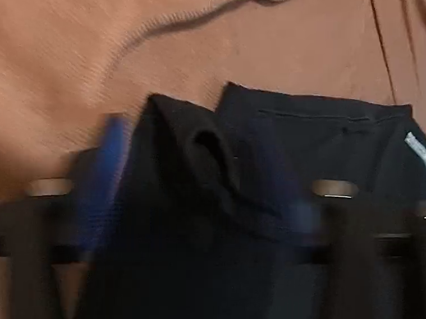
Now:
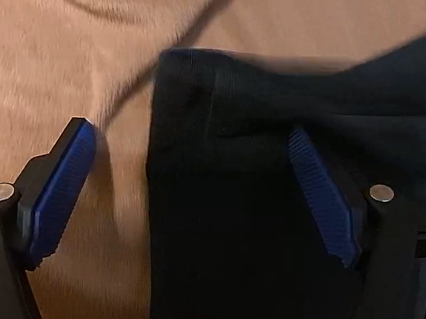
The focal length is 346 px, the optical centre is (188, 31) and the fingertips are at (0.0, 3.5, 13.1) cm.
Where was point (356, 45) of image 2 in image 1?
[293, 82]
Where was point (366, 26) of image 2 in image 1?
[305, 74]
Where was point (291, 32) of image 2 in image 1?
[260, 51]
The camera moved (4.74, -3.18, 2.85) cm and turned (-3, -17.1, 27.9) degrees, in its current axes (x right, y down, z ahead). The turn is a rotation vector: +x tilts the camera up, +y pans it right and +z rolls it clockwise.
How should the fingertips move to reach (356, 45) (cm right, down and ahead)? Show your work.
Same point in image 1: (293, 82)
Lens distortion: noticeable, but triangulation still works here
Without the rotation = (293, 82) rotated by (3, 17.1, -27.9) degrees = (426, -20)
Shift in x = 426 - 356 = 70 px
Pixels from centre = 426 - 188 = 238 px
Depth = (focal length · move right - pixels from centre · move ahead) / shift = (346 · 4.74 - 238 · 2.85) / 70 = (1640.04 - 678.3) / 70 = 961.74 / 70 = 13.7 cm
Right of the camera ≈ 7.2 cm
Down from the camera ≈ 0.6 cm
From the fingertips = (right, down, depth) - fingertips = (7.2, 0.6, 13.7) - (0.0, 3.5, 13.1) = (7.2, -2.9, 0.6) cm
Between the fingers? no
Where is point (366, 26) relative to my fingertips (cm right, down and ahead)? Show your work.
Same point in image 1: (305, 74)
Lens distortion: too large to triangulate
Depth by eye ≈ 14.1 cm
Right of the camera ≈ 8.0 cm
Down from the camera ≈ -0.3 cm
From the fingertips = (right, down, depth) - fingertips = (8.0, -0.3, 14.1) - (0.0, 3.5, 13.1) = (8.0, -3.8, 1.0) cm
Between the fingers? no
